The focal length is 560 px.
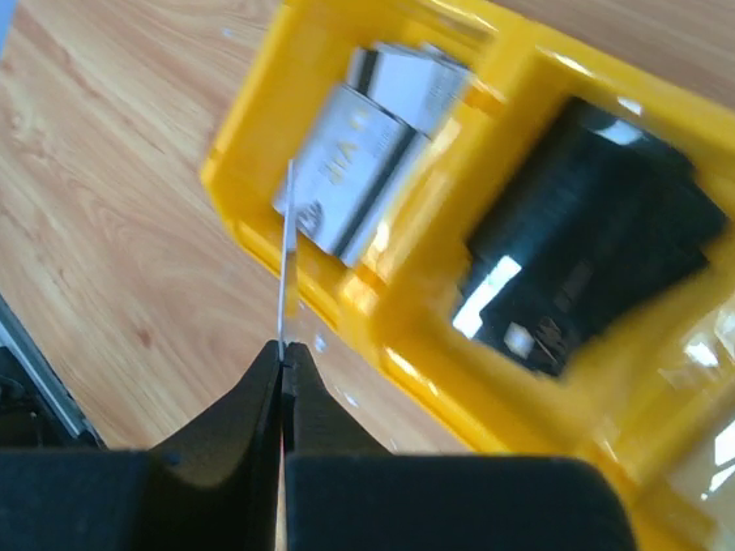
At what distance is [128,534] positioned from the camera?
3.1 centimetres

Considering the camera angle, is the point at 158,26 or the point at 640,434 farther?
the point at 158,26

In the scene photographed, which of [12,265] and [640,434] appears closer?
[640,434]

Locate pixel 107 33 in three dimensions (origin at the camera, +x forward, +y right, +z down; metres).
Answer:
(0.461, -0.223, -0.208)

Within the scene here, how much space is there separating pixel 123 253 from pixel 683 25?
0.410m

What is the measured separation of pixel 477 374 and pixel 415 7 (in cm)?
18.2

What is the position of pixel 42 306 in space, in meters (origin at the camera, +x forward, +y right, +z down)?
(0.520, -0.319, 0.030)

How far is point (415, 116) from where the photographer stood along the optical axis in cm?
30.9

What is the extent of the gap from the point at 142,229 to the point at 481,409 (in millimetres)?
310

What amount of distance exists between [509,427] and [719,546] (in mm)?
95

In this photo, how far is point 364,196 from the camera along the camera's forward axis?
32.4cm

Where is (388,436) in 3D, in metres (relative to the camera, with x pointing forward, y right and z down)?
(0.344, 0.012, 0.098)

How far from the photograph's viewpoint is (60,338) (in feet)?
1.662

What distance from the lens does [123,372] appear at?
0.464 metres

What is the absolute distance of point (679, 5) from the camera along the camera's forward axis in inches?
10.59

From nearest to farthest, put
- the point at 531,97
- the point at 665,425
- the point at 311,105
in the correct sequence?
the point at 665,425 → the point at 531,97 → the point at 311,105

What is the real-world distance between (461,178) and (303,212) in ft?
0.422

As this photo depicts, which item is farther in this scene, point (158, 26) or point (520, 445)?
point (158, 26)

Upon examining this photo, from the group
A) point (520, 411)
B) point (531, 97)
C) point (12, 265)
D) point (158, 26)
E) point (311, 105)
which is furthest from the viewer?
point (12, 265)

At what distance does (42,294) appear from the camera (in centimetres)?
51.9

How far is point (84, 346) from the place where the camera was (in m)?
0.489

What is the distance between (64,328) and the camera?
50.3 cm

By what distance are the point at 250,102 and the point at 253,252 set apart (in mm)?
94
